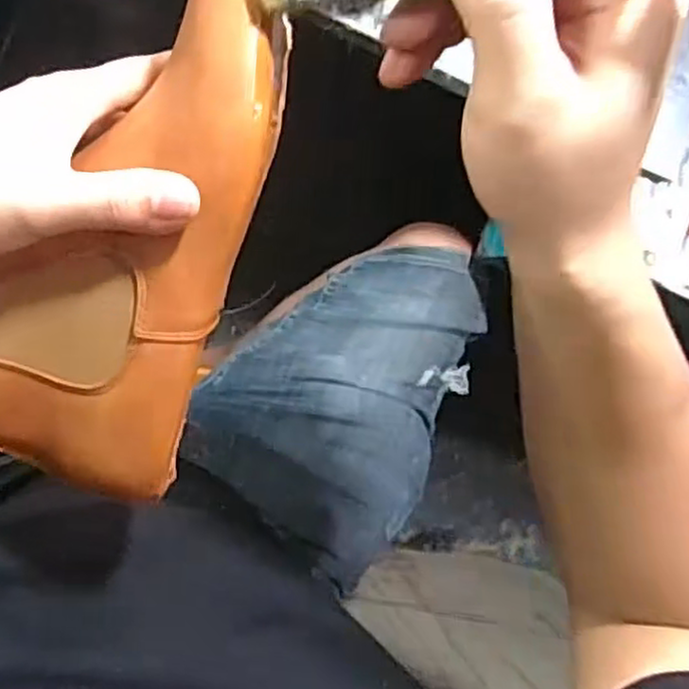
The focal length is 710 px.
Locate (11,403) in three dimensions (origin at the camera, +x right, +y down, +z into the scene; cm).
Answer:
(-15.1, 2.7, 30.6)

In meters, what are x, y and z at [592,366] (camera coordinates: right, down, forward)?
(0.094, 0.006, 0.312)

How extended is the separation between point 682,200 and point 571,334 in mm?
329

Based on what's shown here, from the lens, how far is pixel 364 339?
67.4 cm

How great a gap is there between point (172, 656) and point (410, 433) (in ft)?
1.138

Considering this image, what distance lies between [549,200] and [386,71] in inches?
2.92

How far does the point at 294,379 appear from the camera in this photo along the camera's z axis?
64.7cm

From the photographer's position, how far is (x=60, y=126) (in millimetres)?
276

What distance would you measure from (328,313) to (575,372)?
397mm

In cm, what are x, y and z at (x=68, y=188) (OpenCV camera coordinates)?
(-10.6, -6.0, 25.4)

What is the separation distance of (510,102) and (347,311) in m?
0.474

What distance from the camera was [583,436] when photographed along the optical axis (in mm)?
344

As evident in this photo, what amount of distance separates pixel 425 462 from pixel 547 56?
496 mm

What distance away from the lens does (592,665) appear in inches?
16.16

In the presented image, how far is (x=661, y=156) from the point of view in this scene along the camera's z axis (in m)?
0.576

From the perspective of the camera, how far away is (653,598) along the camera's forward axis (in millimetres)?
394

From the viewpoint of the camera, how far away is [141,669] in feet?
1.115

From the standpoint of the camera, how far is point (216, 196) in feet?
0.860
